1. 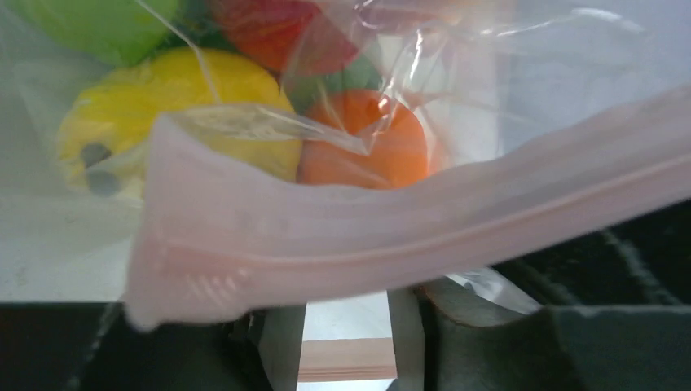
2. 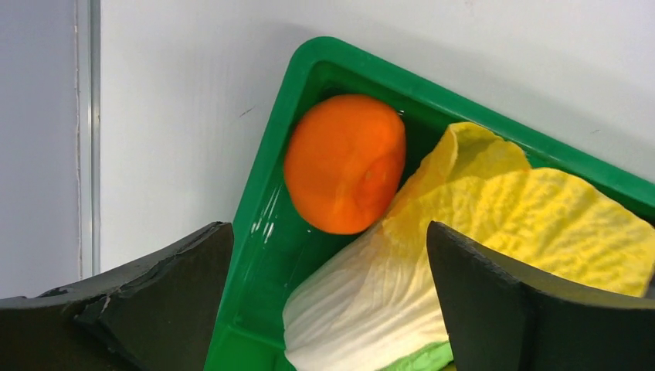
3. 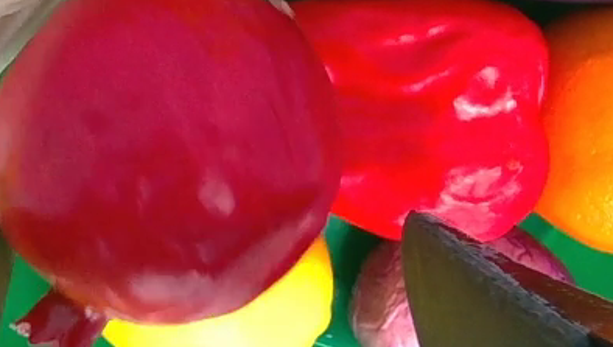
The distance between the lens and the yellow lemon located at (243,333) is 19.8 centimeters.
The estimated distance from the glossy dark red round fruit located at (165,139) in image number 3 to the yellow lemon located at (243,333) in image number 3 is 9.9 centimeters.
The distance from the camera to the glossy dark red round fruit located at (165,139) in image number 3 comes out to 11.4 centimeters.
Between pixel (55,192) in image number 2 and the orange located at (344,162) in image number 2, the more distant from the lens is pixel (55,192) in image number 2.
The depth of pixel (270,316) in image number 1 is 7.9 centimeters.
